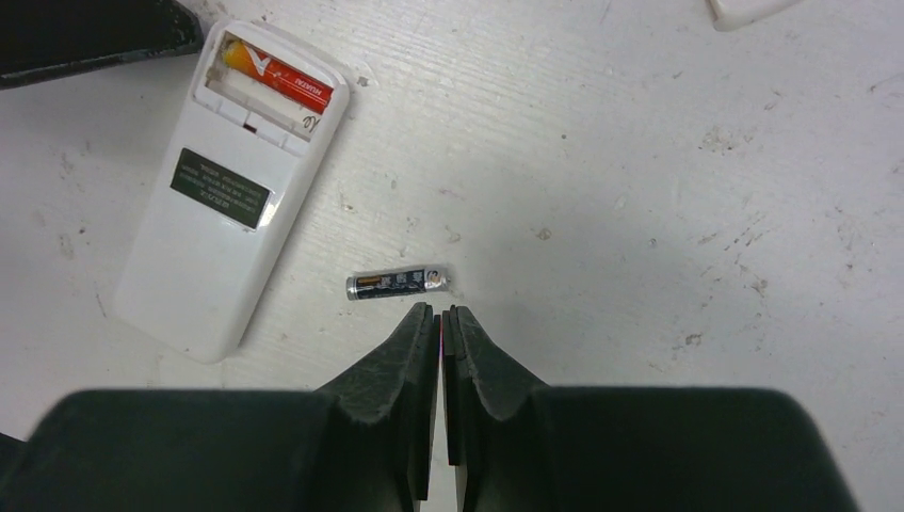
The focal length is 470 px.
Query: In normalised coordinates running from -1 at the left edge to +1 at the right edge, is the reddish battery located at <246, 59>'s horizontal coordinate negative or positive?
A) positive B) negative
Result: B) negative
Query: Suppose something hits the reddish battery located at <246, 59> on the side next to the dark battery located at <416, 280>. Does the reddish battery located at <246, 59> move right or left in the image?
A) right B) left
Result: B) left
Query: If y counts upward from the bottom of the image, does max(y of the dark battery located at <416, 280>, y of the reddish battery located at <246, 59>) equal the y of the dark battery located at <416, 280>?
A) yes B) no
Result: B) no
Query: Suppose a haze effect is added that grows stronger toward the bottom of the picture; which of the dark battery located at <416, 280> or the reddish battery located at <246, 59> looks hazier?
A) the reddish battery B) the dark battery
Result: B) the dark battery
